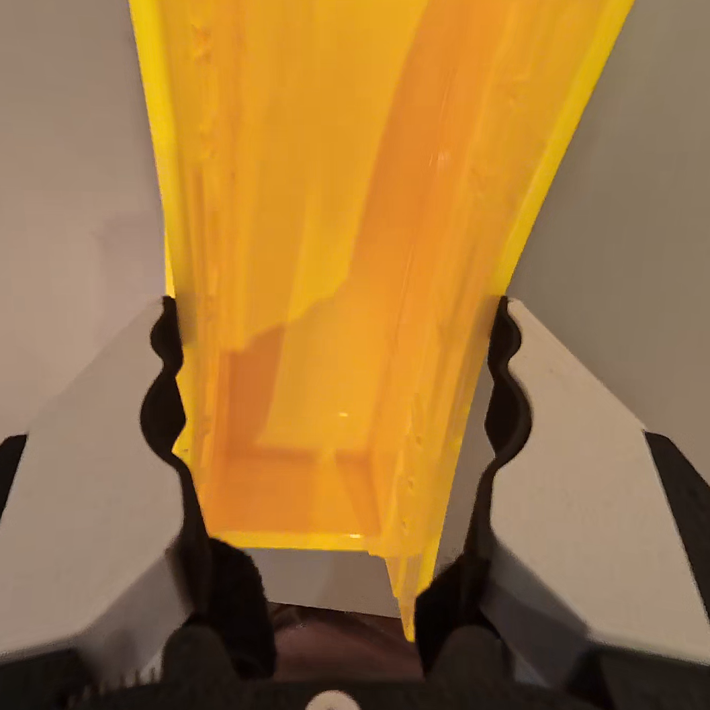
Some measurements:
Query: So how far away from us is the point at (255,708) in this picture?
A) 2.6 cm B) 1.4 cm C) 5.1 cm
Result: C)
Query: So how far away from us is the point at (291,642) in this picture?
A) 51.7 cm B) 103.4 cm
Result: A)
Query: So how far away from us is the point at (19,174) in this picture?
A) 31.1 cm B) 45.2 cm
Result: A)
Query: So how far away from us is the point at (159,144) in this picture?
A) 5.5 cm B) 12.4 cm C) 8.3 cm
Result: B)
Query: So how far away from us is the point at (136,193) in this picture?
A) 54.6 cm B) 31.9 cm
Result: B)
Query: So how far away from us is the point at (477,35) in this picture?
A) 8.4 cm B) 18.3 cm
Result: B)
